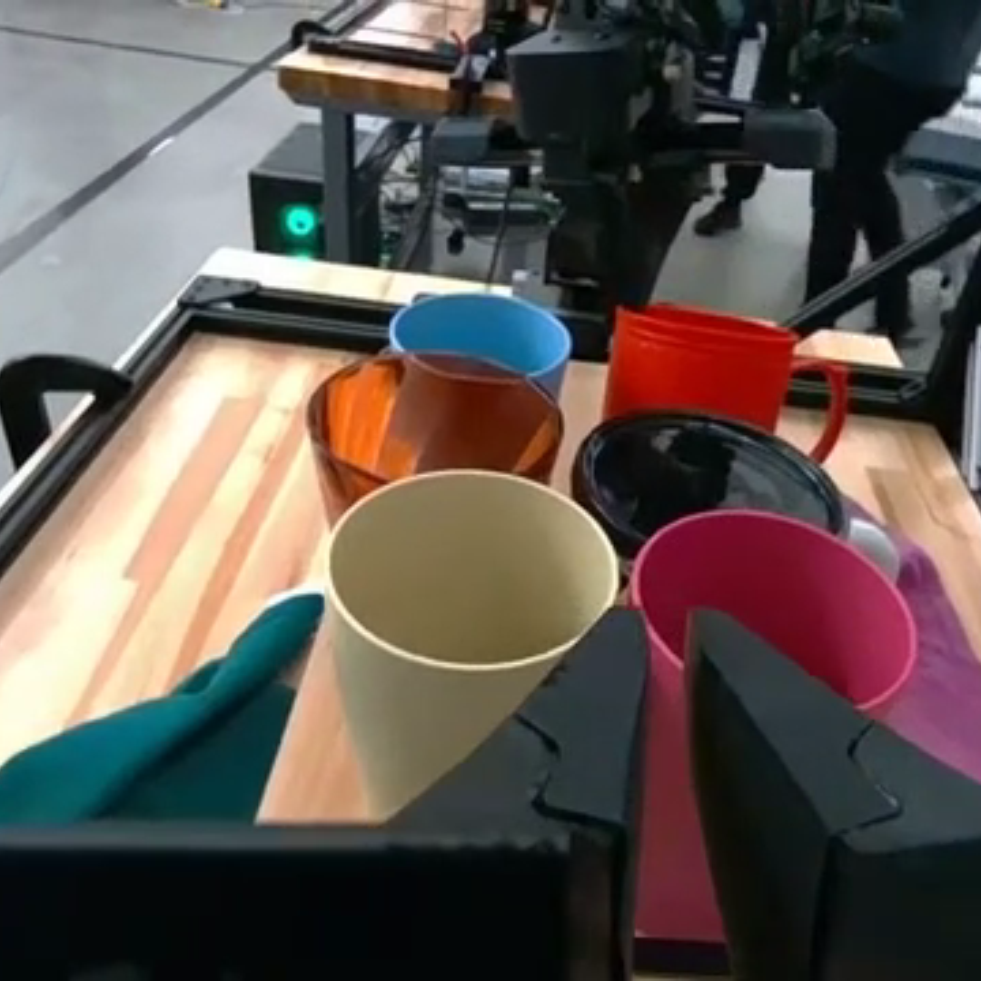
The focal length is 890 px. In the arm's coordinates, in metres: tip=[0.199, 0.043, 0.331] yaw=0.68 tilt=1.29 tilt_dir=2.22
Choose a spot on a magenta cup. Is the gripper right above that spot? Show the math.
Magenta cup: at (745, 562)
Going straight down, the gripper lands: below the picture
Gap right in the picture ≈ 0.045 m
Gap up in the picture ≈ 0.122 m
Picture right, in the arm's axes = (cos(yaw), sin(yaw)) = (cos(0.68), sin(0.68)) = (0.778, 0.629)
Picture up, in the arm's axes = (-sin(yaw), cos(yaw)) = (-0.629, 0.778)
Move = gap right × picture right + gap up × picture up = 0.045 × (0.778, 0.629) + 0.122 × (-0.629, 0.778) = (-0.042, 0.123) m
Target = tip + move = (0.199, 0.043) + (-0.042, 0.123) = (0.157, 0.166) m
Length of the move = √((-0.042)² + 0.123²) = 0.130 m
Lined up (within 0.02 m)? 0.130 ≥ 0.02, so no
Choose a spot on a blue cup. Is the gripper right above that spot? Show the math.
Blue cup: at (497, 328)
Going straight down, the gripper lands: below the picture
Gap right in the picture ≈ -0.044 m
Gap up in the picture ≈ 0.292 m
Picture right, in the arm's axes = (cos(yaw), sin(yaw)) = (cos(0.68), sin(0.68)) = (0.778, 0.629)
Picture up, in the arm's axes = (-sin(yaw), cos(yaw)) = (-0.629, 0.778)
Move = gap right × picture right + gap up × picture up = -0.044 × (0.778, 0.629) + 0.292 × (-0.629, 0.778) = (-0.218, 0.199) m
Target = tip + move = (0.199, 0.043) + (-0.218, 0.199) = (-0.019, 0.242) m
Length of the move = √((-0.218)² + 0.199²) = 0.295 m
Lined up (within 0.02 m)? 0.295 ≥ 0.02, so no
